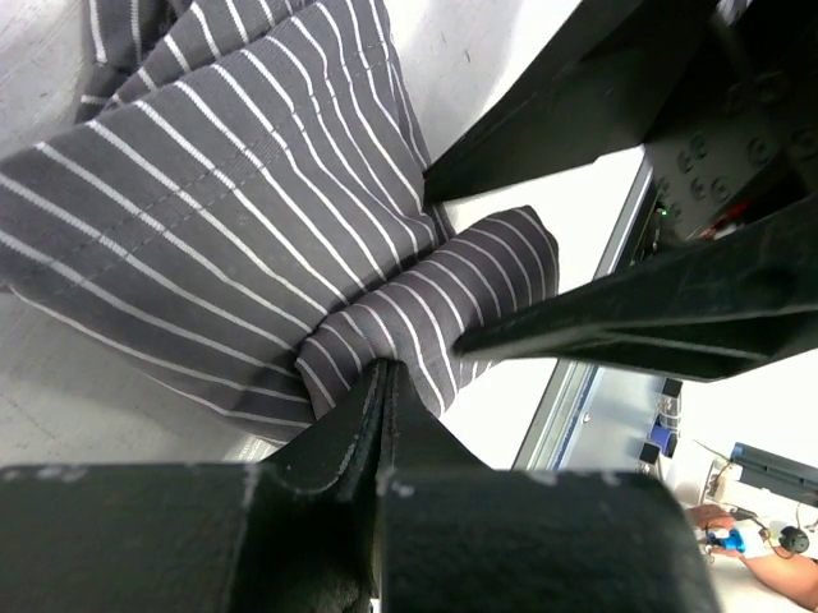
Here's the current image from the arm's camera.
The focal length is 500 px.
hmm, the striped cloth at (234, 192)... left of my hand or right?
Left
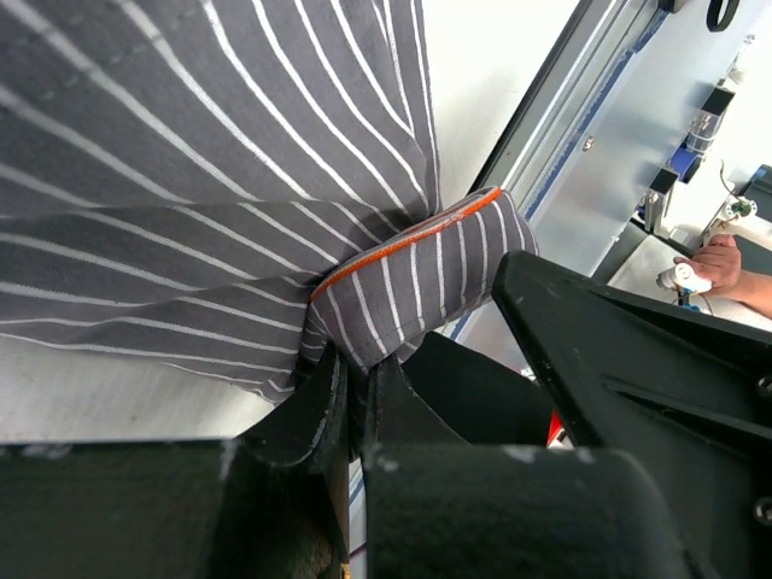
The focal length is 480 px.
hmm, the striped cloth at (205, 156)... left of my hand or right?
Left
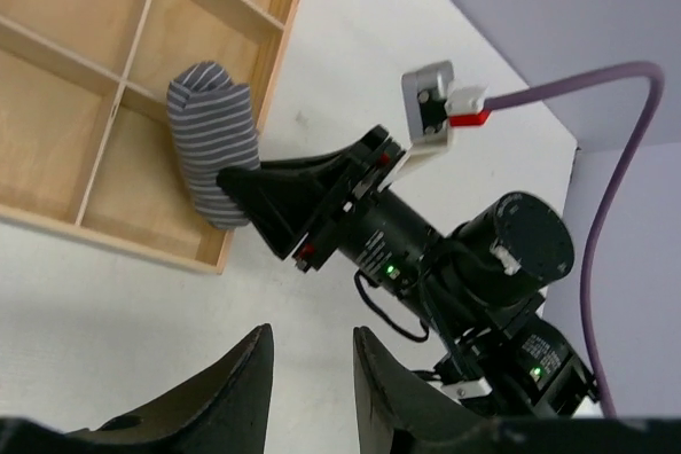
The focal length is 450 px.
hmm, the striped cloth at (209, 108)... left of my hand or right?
Left
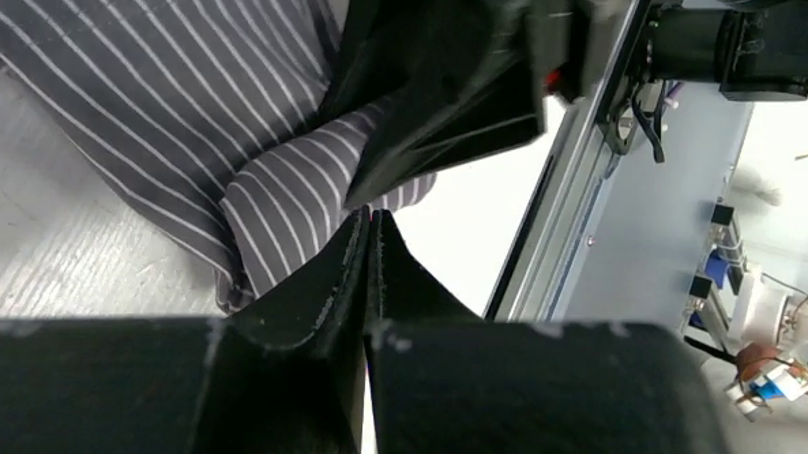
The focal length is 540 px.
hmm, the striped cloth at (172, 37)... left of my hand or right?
Left
